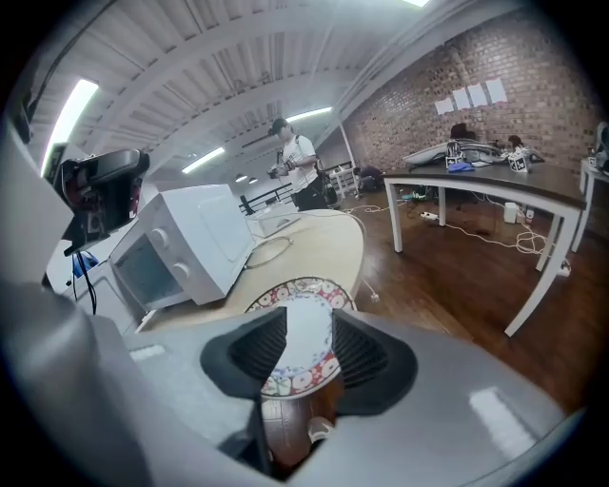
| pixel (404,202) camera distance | 2.13 m |
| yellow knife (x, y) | yellow knife not visible |
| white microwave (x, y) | (181,247) |
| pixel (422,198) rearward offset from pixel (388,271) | 0.77 m |
